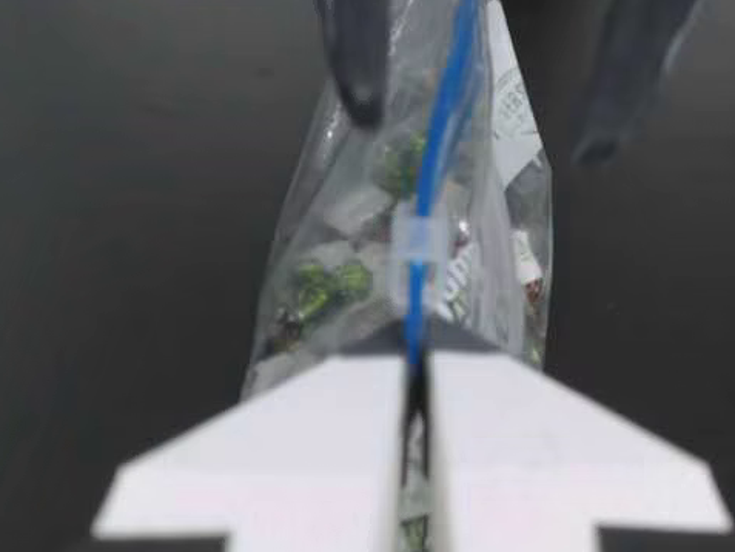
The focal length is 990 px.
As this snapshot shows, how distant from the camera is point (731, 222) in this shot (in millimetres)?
334

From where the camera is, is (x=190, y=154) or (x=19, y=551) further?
(x=190, y=154)

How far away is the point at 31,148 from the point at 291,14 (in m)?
0.12

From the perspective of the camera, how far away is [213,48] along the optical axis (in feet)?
1.25

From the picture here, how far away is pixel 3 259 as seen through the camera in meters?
0.32

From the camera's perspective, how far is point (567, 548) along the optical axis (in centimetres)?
6.1

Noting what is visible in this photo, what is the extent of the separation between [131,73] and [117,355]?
0.12 m

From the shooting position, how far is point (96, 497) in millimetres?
272

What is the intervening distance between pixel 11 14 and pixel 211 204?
0.13 m

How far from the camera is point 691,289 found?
316 millimetres

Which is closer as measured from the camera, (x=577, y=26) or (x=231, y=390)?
(x=231, y=390)

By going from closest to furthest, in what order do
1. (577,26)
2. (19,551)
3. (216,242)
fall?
(19,551), (216,242), (577,26)

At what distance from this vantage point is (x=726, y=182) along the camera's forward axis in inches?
13.60

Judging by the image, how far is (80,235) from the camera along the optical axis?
0.32 meters

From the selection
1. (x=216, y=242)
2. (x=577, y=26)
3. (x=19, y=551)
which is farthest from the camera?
(x=577, y=26)

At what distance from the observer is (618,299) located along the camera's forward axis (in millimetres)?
313

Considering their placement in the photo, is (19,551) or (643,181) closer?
(19,551)

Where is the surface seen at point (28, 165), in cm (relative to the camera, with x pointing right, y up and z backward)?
(-11.6, 3.8, -34.2)

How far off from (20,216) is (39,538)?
0.12m

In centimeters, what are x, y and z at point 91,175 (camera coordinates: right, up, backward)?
(-9.4, 3.5, -34.0)

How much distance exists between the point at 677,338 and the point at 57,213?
0.20m

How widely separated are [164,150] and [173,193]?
2.1 cm

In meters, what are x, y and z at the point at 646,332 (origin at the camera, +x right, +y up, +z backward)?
(0.087, -0.018, -0.306)
